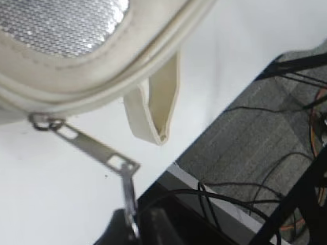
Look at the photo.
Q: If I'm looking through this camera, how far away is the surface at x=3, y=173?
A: 25.3 centimeters
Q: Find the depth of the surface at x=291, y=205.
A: 53.2 centimeters
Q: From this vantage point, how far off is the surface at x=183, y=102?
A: 33.0 centimeters
